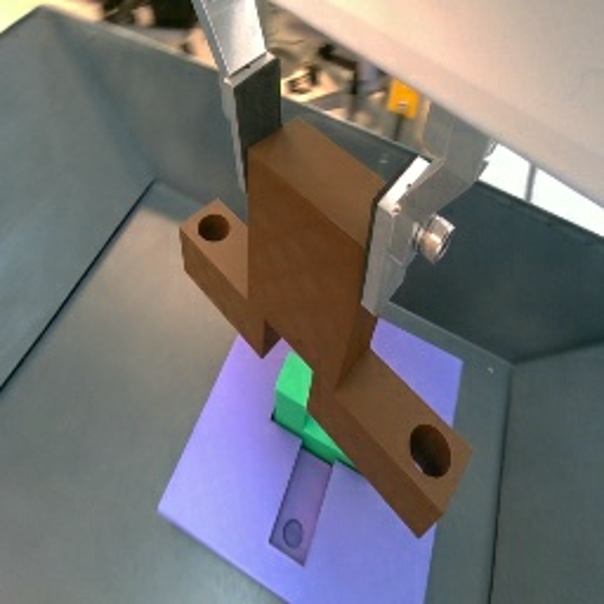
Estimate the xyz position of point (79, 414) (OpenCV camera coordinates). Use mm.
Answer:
(-241, 94, 407)

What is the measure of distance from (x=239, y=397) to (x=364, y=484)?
0.442 ft

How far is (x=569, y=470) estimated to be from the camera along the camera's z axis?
0.353m

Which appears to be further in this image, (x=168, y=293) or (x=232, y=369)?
(x=168, y=293)

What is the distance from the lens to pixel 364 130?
1.325ft

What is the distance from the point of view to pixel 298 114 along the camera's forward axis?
1.386 feet

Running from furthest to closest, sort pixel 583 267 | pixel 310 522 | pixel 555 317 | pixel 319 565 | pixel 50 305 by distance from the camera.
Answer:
pixel 50 305 > pixel 555 317 > pixel 583 267 > pixel 310 522 > pixel 319 565

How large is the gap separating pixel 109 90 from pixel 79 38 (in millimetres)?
56

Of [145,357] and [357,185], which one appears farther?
[145,357]

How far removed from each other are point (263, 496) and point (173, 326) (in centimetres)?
20.6

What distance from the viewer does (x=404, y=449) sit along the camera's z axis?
16.9cm

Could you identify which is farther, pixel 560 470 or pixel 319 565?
pixel 560 470

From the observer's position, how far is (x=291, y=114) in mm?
424

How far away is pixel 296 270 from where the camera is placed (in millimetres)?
159

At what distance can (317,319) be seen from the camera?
0.163 metres

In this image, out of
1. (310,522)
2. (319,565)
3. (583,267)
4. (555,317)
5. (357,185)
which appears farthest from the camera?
(555,317)

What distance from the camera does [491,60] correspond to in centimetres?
6.3

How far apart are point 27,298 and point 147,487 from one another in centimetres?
22.8

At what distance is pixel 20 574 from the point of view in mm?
343

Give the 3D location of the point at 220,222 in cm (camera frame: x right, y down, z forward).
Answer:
(-4.8, -3.8, 23.8)

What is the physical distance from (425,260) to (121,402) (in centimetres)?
37.6

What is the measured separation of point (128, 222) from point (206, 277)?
1.152ft

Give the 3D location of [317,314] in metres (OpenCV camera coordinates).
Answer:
(0.010, 0.004, 0.162)
